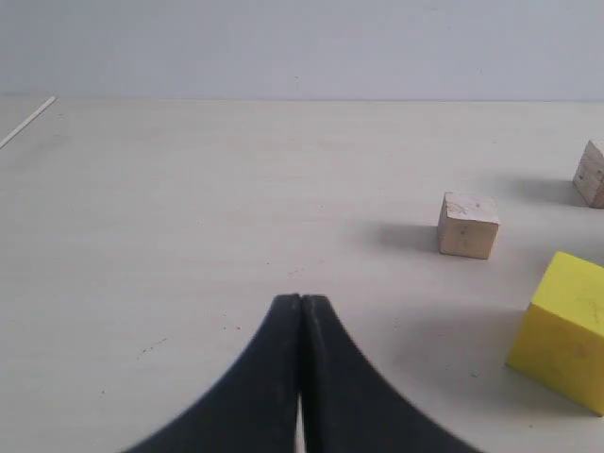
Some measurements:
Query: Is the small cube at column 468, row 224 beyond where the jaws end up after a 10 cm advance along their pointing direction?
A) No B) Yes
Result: B
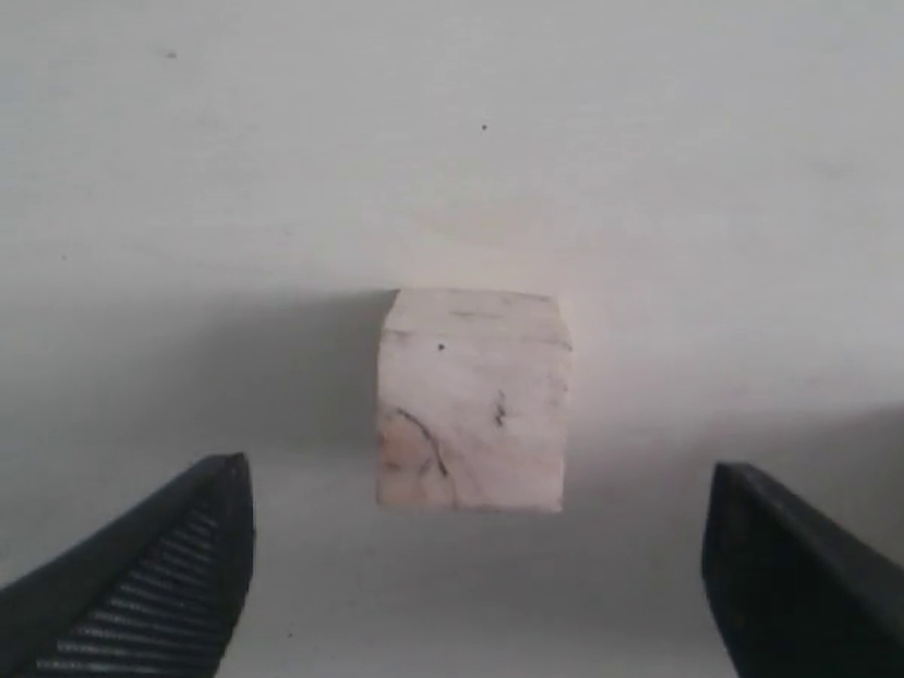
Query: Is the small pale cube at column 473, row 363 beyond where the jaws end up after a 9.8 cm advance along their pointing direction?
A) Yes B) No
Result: B
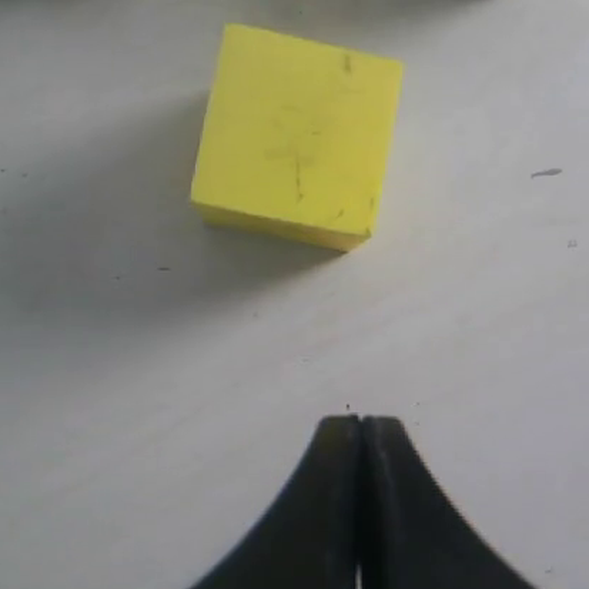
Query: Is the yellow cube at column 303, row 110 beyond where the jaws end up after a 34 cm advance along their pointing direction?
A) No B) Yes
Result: A
